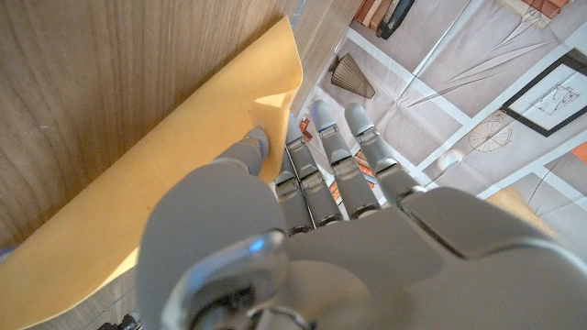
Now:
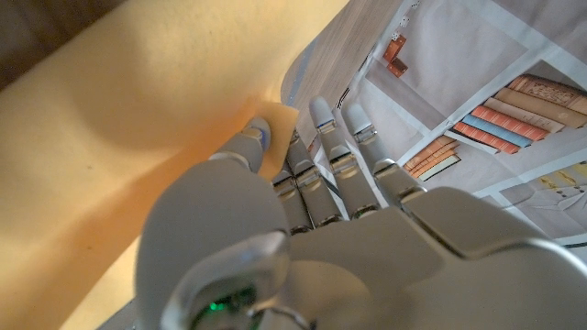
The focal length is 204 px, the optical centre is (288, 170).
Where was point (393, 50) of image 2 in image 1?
[304, 126]
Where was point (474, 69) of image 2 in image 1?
[344, 140]
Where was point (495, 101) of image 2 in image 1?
[357, 158]
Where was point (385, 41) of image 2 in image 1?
[298, 121]
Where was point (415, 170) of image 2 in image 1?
hidden
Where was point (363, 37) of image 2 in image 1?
hidden
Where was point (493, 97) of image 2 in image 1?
[356, 156]
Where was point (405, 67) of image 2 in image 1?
[311, 136]
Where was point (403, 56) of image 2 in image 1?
[309, 130]
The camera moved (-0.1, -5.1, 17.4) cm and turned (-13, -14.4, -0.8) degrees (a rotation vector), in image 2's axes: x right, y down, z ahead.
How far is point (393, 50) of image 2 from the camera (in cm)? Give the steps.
Same point in image 1: (304, 126)
Lens distortion: small, but non-square pixels can throw off triangulation
Estimated depth ≈ 40.9 cm
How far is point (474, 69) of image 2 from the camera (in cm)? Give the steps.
Same point in image 1: (344, 140)
Lens distortion: small, but non-square pixels can throw off triangulation
Estimated depth ≈ 34.6 cm
